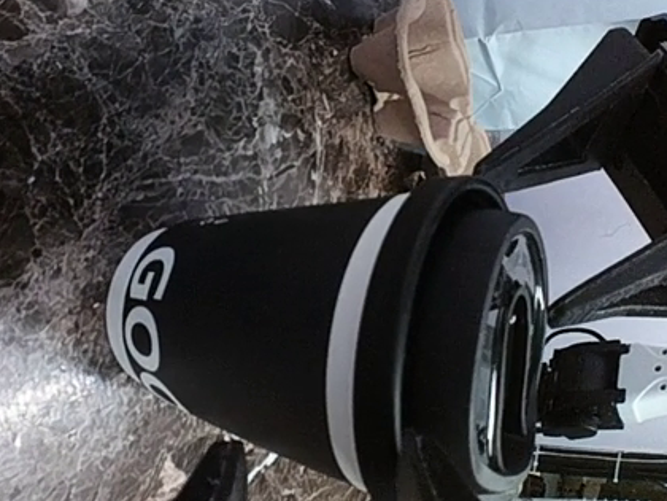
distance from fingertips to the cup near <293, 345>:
0.027 meters
